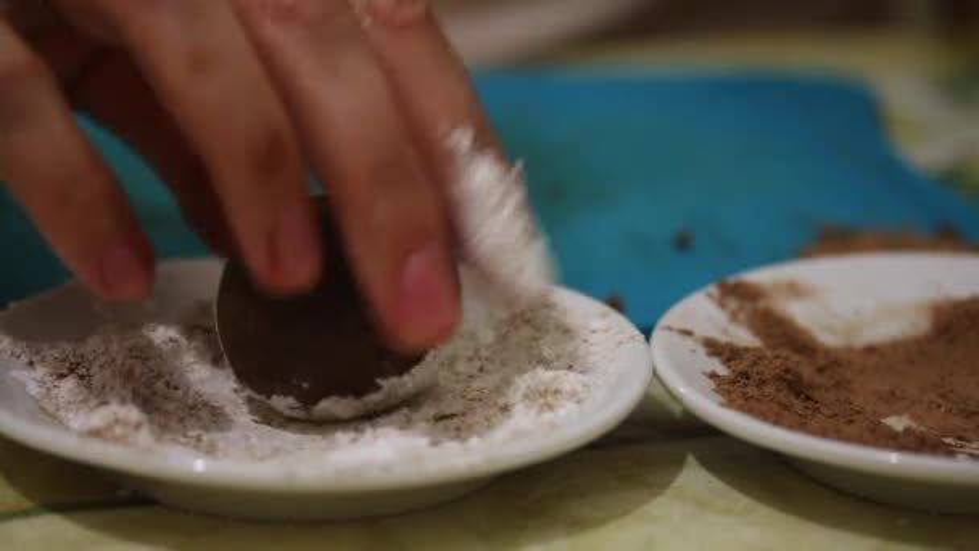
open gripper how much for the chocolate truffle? 37 millimeters
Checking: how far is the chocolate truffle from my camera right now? 287 millimeters
